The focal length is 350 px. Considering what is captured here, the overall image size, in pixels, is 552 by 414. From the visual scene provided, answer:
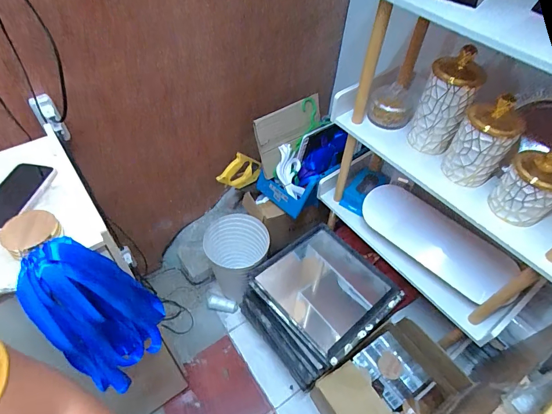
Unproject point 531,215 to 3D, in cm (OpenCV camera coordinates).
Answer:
(49.7, 1.6, 68.4)

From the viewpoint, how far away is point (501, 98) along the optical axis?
0.66m

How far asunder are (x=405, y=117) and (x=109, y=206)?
103.4 cm

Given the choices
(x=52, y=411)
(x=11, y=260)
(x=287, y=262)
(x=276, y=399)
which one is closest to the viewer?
(x=52, y=411)

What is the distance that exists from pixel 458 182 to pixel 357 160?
0.46 metres

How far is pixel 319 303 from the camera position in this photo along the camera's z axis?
1599 millimetres

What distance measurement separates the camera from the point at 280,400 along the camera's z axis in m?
1.19

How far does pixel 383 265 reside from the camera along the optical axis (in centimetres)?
117.9

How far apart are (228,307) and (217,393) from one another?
29.0 cm

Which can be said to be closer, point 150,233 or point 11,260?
point 11,260

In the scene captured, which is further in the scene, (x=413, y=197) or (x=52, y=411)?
(x=413, y=197)

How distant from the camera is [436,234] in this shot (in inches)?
40.10

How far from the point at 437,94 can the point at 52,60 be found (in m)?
0.75

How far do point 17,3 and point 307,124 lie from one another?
0.91m

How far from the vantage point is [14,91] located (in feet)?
2.05

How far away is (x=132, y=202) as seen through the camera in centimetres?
133.4

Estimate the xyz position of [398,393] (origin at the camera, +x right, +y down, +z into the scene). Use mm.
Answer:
(378, 572, 1083)

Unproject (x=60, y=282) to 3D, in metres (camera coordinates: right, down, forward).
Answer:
(-0.309, 0.109, 0.505)

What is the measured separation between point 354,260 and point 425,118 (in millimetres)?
575

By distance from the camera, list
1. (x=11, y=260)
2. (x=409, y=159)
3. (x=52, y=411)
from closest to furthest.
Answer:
1. (x=52, y=411)
2. (x=11, y=260)
3. (x=409, y=159)

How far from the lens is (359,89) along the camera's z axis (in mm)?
857

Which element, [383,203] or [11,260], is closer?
[11,260]

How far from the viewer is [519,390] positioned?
0.69m
